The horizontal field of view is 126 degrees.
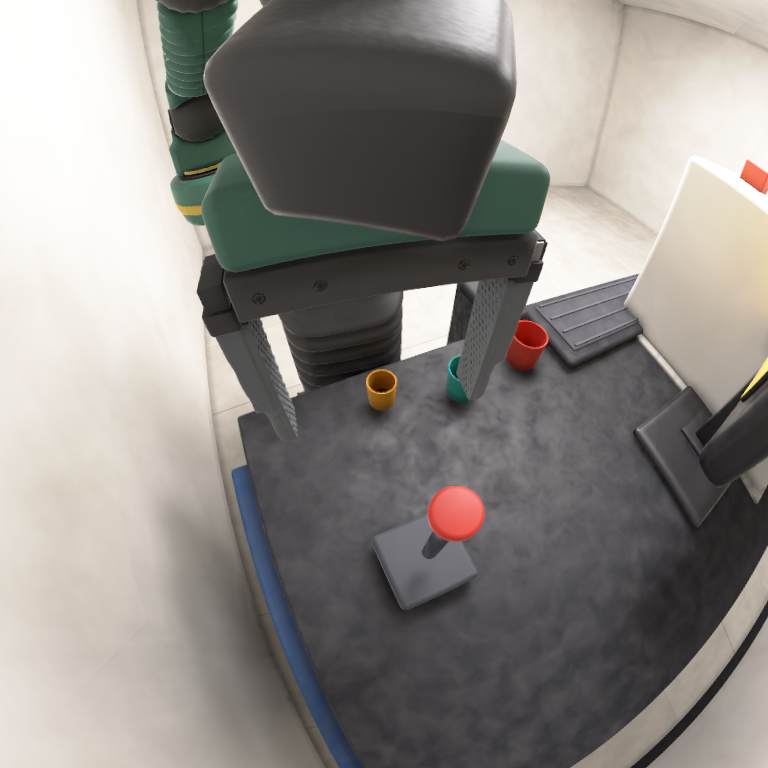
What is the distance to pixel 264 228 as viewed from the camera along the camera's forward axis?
0.09 m

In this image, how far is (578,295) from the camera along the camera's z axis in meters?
0.80

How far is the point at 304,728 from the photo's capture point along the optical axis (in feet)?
2.68

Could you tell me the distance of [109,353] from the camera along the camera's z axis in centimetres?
74.8

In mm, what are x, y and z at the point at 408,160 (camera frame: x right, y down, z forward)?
(2, -18, 24)

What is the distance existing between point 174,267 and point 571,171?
445.0cm

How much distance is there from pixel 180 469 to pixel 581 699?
1.23 m

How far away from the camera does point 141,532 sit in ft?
2.08

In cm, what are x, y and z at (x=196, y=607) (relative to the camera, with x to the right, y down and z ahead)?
(-50.0, 59.6, 70.7)

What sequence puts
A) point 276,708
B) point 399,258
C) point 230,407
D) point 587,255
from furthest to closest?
1. point 587,255
2. point 230,407
3. point 276,708
4. point 399,258

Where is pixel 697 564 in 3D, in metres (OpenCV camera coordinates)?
(0.612, 0.352, 0.421)

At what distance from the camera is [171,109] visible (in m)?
0.35

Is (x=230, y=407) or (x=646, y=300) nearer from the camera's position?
(x=646, y=300)

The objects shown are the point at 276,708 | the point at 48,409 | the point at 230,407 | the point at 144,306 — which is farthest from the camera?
the point at 230,407

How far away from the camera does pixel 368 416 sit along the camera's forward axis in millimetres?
645

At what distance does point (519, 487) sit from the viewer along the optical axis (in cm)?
55.4

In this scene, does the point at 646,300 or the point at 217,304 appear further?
the point at 646,300

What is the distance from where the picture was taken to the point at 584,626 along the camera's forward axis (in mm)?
400

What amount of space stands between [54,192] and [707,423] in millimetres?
1625

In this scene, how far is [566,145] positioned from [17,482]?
16.044 feet

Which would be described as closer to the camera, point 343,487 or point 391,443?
point 343,487

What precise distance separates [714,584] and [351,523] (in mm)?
743

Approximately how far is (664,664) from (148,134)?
2884 millimetres
